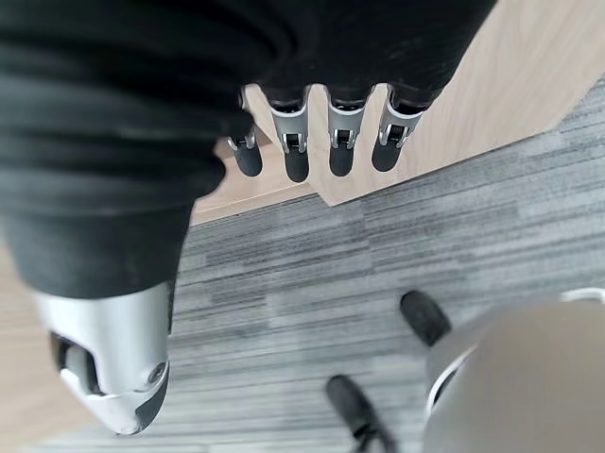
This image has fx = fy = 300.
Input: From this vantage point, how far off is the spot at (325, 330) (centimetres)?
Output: It's 64.7 centimeters away.
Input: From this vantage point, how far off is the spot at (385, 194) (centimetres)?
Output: It's 63.9 centimeters away.
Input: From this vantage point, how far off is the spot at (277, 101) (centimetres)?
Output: It's 10.7 centimeters away.
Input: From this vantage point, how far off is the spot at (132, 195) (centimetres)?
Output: It's 6.0 centimeters away.
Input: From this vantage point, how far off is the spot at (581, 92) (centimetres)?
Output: It's 43.9 centimeters away.
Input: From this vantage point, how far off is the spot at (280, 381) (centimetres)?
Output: It's 66.7 centimeters away.
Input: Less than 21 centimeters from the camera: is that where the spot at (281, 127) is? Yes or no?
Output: Yes
